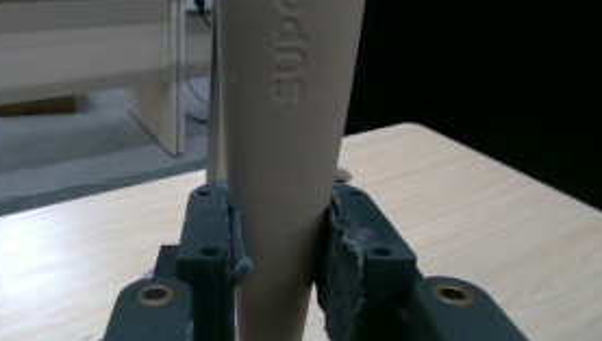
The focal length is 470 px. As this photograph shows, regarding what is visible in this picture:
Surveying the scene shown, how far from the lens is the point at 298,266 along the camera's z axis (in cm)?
10.0

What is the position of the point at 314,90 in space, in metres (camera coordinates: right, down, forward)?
(0.002, -0.013, 0.080)

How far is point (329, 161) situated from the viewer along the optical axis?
0.292ft

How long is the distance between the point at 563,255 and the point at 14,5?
5.212ft

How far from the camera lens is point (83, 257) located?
17.20 inches

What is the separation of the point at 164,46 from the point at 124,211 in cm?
139.3

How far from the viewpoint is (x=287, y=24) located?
0.245 ft

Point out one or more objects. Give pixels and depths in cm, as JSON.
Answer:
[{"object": "handle", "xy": [287, 187], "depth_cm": 8.9}]

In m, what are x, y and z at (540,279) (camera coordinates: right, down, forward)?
(0.238, 0.110, 0.505)

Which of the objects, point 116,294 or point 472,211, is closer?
point 116,294

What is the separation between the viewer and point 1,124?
206.0 cm

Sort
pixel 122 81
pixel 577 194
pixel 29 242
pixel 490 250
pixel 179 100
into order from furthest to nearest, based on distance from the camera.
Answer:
pixel 179 100 > pixel 122 81 > pixel 577 194 > pixel 490 250 > pixel 29 242

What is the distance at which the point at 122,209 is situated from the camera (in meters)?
0.517

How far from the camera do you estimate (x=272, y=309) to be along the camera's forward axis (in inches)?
4.26

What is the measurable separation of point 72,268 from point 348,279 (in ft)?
1.349

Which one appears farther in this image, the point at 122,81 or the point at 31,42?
the point at 122,81

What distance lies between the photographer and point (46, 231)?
18.26 inches

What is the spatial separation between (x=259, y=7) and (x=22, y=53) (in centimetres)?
171.9
